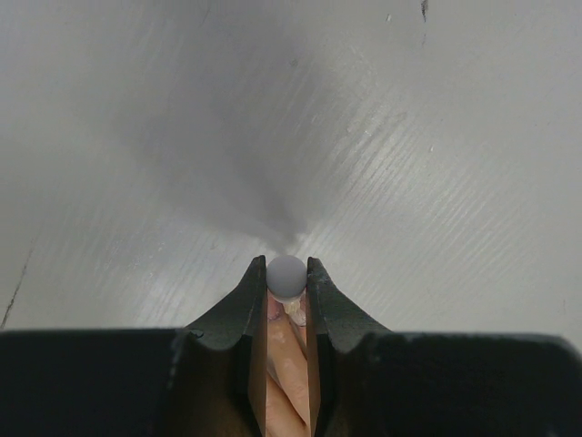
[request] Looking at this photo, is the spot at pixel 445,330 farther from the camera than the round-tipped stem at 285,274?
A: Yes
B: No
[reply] A
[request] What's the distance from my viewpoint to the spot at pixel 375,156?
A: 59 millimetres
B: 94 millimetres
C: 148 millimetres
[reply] C
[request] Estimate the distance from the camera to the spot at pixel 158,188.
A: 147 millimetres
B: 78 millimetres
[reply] A
